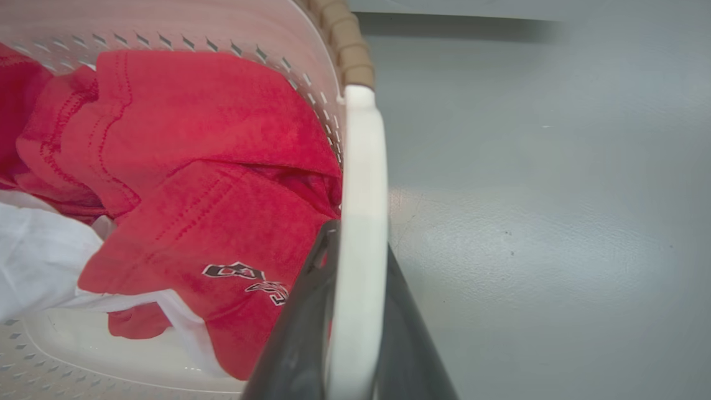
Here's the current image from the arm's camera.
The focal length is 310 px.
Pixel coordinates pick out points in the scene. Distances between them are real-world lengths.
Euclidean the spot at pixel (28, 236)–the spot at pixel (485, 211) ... 10 inches
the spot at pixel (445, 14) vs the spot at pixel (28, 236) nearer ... the spot at pixel (28, 236)
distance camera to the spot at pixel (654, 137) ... 8 inches
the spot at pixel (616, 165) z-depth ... 8 inches
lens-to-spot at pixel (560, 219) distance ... 8 inches
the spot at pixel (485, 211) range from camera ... 8 inches
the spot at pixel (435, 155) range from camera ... 9 inches
